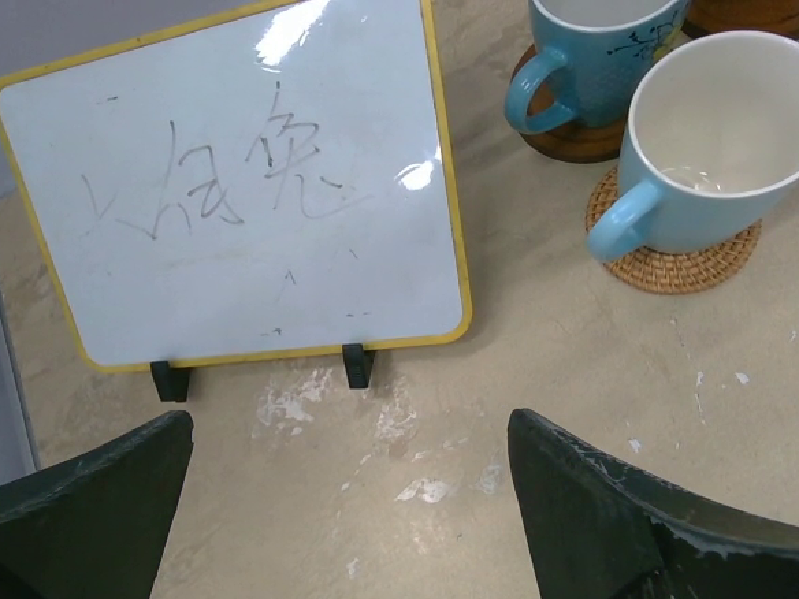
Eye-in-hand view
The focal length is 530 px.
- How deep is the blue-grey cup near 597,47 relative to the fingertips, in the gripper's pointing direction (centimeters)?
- 21.3cm.
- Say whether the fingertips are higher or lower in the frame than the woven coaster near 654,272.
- Lower.
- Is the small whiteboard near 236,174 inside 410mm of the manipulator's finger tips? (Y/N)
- Y.
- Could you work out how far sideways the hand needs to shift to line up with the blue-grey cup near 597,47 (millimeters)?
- Right 124mm.
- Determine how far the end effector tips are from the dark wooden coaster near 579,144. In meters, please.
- 0.295m.
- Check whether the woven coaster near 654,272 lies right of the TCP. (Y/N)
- Y.
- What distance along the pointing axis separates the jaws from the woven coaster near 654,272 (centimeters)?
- 16.7cm.
